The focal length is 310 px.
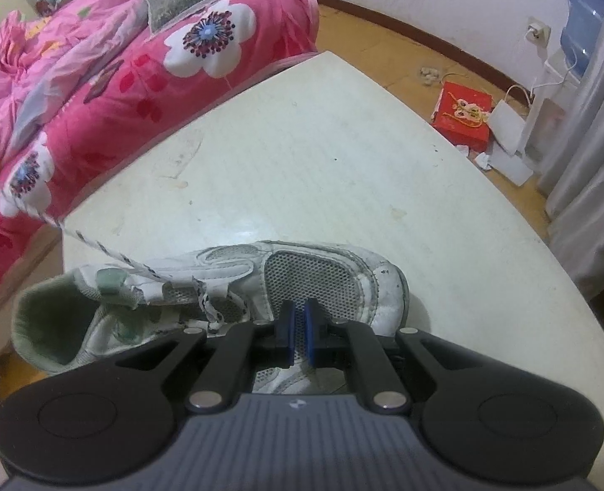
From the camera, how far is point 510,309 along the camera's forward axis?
0.607 feet

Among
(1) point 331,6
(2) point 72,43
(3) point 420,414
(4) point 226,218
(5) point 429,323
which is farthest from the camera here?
(1) point 331,6

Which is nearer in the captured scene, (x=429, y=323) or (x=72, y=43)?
(x=429, y=323)

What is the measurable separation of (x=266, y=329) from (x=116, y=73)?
2.734 feet

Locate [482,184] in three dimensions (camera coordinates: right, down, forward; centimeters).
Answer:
(14.9, -4.9, 22.3)

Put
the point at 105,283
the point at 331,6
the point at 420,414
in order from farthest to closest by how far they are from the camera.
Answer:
the point at 331,6, the point at 105,283, the point at 420,414

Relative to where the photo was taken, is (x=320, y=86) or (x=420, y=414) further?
(x=320, y=86)

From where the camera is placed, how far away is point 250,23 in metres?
0.604

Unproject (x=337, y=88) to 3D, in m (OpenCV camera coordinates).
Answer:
(0.039, -0.166, 0.300)

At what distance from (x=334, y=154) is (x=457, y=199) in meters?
0.113

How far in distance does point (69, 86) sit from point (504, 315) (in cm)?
107.8

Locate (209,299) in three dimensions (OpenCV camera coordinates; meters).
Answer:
(-0.043, 0.026, 0.142)

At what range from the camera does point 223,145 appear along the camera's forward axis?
303 millimetres

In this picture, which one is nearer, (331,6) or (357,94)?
(357,94)

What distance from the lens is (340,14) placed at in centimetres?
138.9

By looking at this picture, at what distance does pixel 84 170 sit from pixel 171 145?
0.518 metres

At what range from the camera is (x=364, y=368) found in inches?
2.72

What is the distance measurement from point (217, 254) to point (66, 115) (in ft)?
2.639

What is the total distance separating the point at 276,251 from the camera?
0.497 feet

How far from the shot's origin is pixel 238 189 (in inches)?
10.92

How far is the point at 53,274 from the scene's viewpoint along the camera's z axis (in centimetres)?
84.3

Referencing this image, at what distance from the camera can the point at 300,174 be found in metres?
0.268

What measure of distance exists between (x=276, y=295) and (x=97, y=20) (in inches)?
46.76
